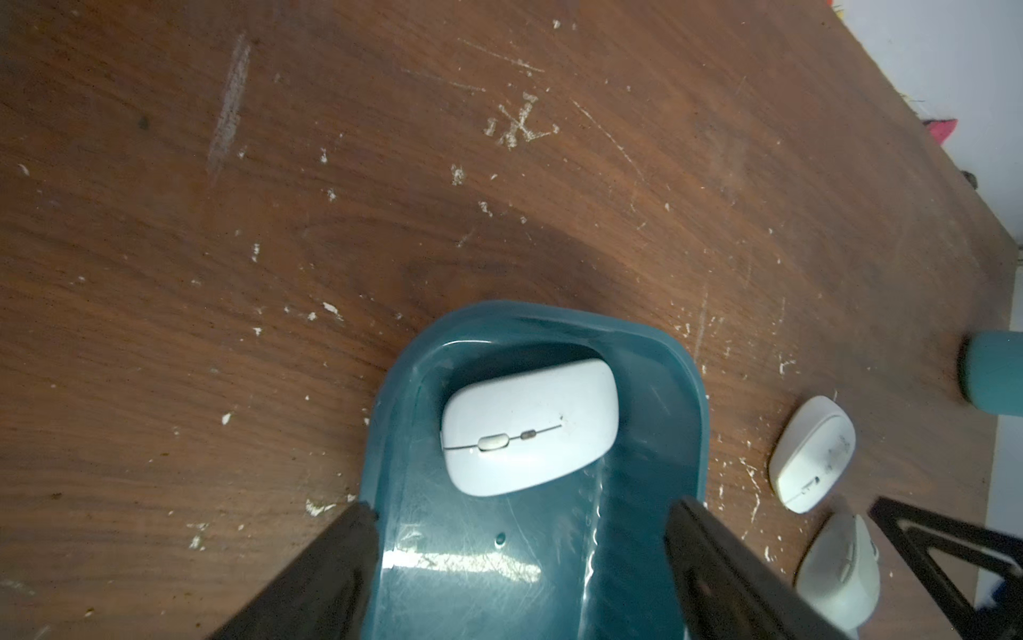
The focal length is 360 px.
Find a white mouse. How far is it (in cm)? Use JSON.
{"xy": [527, 425], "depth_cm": 18.1}
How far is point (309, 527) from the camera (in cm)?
16.9
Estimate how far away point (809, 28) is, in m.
0.327
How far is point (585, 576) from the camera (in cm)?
22.3
